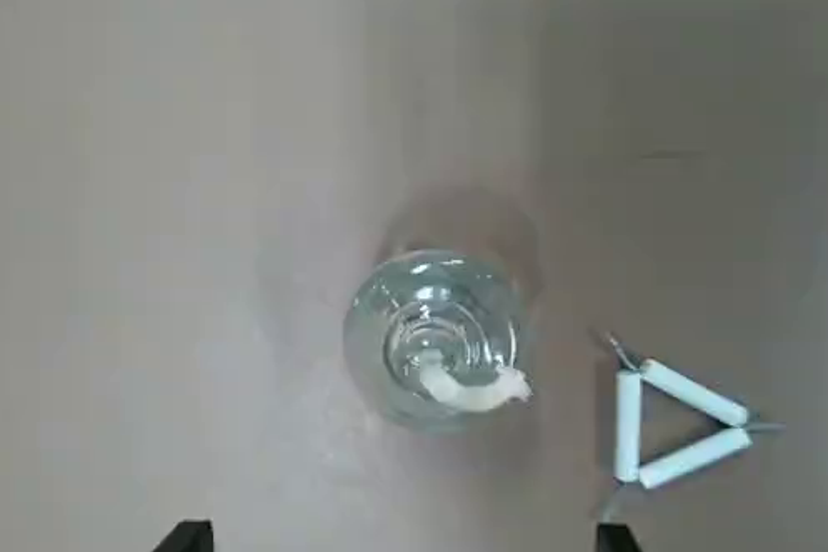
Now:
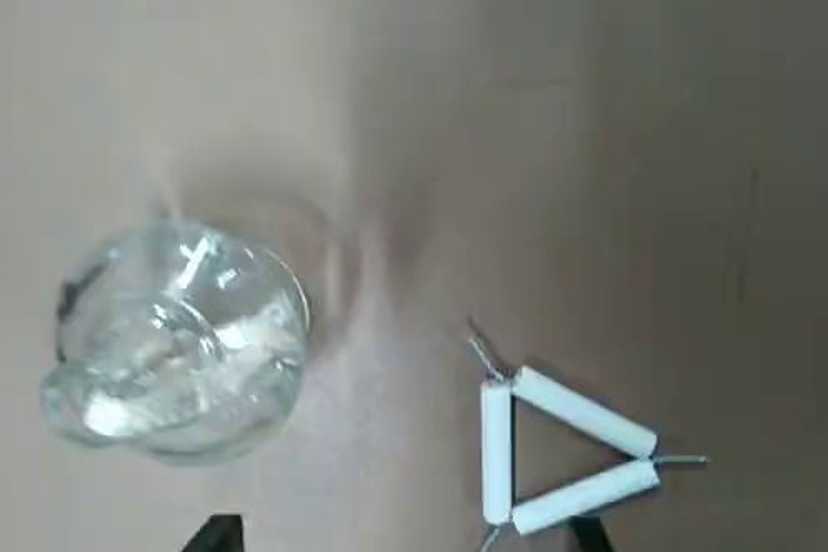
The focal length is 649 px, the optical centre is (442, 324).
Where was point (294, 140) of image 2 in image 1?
[489, 190]
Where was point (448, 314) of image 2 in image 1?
[596, 318]
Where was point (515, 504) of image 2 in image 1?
[641, 465]
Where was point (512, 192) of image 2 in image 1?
[647, 228]
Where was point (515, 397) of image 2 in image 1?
[644, 382]
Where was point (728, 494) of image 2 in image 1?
[799, 454]
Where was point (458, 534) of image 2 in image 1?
[594, 491]
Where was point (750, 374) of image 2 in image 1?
[815, 361]
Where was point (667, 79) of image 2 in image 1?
[758, 150]
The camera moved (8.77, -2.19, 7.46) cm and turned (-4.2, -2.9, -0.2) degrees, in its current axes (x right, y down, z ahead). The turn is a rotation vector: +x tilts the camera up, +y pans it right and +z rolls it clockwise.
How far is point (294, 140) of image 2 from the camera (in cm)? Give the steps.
Match in image 1: (489, 190)
Lens distortion: small
Corrected for the turn = (489, 190) rotated by (4.2, 2.9, 0.2) degrees = (524, 139)
Shift in x = 524 - 294 = 230 px
Pixels from centre = 524 - 442 = 82 px
Depth = (focal length * move right - pixels from centre * move ahead) / shift = (649 * 8.77 - 82 * 7.46) / 230 = (5691.73 - 611.72) / 230 = 5080.01 / 230 = 22.1 cm
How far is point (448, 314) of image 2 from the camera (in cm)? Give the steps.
Match in image 1: (596, 318)
Lens distortion: small
Corrected for the turn = (596, 318) rotated by (4.2, 2.9, 0.2) degrees = (632, 270)
Shift in x = 632 - 448 = 184 px
Pixels from centre = 632 - 442 = 190 px
Depth = (focal length * move right - pixels from centre * move ahead) / shift = (649 * 8.77 - 190 * 7.46) / 184 = (5691.73 - 1417.4) / 184 = 4274.33 / 184 = 23.2 cm
